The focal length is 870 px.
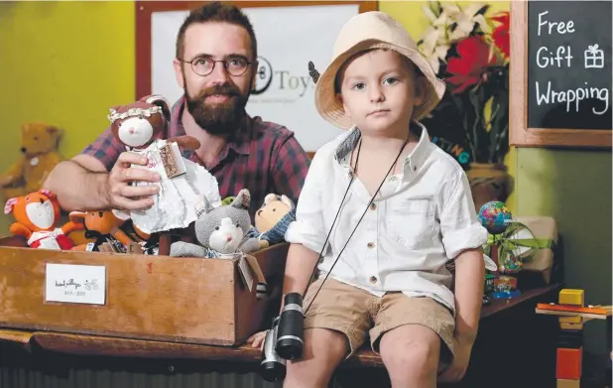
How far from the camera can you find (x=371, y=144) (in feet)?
5.41

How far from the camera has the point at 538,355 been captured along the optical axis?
6.75ft

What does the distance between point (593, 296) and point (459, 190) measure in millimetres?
1115

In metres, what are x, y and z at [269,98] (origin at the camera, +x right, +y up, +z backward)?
(-0.12, 0.32, -2.91)

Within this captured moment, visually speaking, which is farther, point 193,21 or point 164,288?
point 193,21

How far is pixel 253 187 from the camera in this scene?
2301mm

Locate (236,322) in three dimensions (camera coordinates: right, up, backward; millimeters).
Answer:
(-129, -237, -1614)

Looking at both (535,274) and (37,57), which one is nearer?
(535,274)

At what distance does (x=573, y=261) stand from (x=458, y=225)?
1077mm

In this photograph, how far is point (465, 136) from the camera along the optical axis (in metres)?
2.65

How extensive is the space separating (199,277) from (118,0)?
5.53ft

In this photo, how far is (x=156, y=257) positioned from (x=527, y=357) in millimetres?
918

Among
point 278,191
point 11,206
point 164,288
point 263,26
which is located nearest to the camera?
point 164,288

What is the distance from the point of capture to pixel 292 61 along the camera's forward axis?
2.87 meters

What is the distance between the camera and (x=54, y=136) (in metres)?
3.10

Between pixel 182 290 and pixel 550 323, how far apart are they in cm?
95

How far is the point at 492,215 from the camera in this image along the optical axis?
2045 mm

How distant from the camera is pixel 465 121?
2637mm

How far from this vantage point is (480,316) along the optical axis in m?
1.79

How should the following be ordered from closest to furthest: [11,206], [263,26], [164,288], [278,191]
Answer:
[164,288] → [11,206] → [278,191] → [263,26]

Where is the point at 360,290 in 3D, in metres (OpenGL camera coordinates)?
(0.10, -0.18, -1.61)

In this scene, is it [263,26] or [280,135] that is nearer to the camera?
[280,135]

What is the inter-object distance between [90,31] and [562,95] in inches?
64.4
